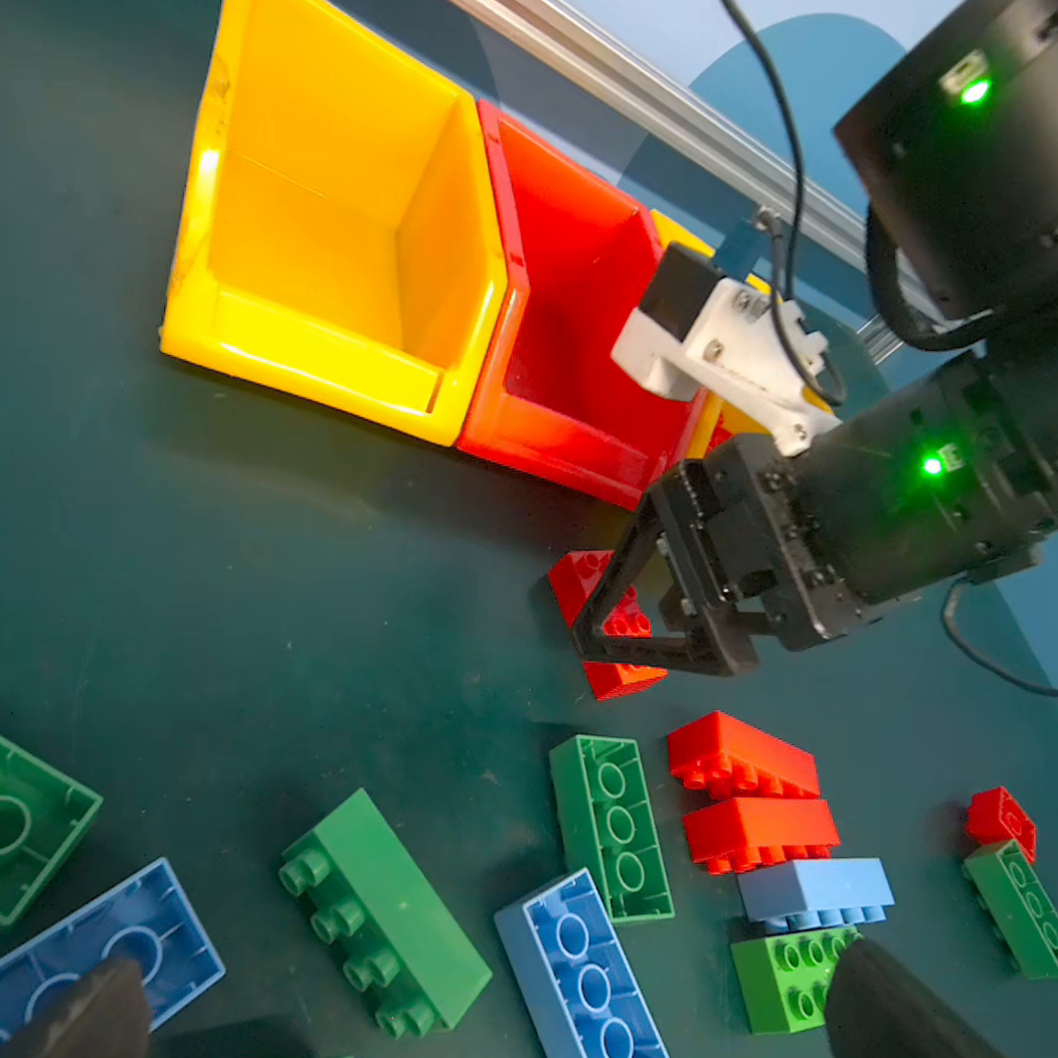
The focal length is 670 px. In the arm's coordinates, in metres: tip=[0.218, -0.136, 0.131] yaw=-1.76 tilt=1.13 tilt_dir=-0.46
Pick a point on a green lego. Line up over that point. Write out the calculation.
Green lego: at (603, 805)
Spot straight below the gripper: (241, 1029)
Gap right in the picture ≈ 0.123 m
Gap up in the picture ≈ 0.070 m
Picture right, in the arm's axes = (cos(yaw), sin(yaw)) = (cos(-1.76), sin(-1.76)) = (-0.188, -0.982)
Picture up, in the arm's axes = (-sin(yaw), cos(yaw)) = (0.982, -0.188)
Move = gap right × picture right + gap up × picture up = 0.123 × (-0.188, -0.982) + 0.070 × (0.982, -0.188) = (0.046, -0.134) m
New position = tip + move = (0.218, -0.136) + (0.046, -0.134) = (0.264, -0.270) m
Length of the move = √(0.046² + (-0.134)²) = 0.142 m
Already lined up (within 0.02 m)? 0.142 ≥ 0.02, so no
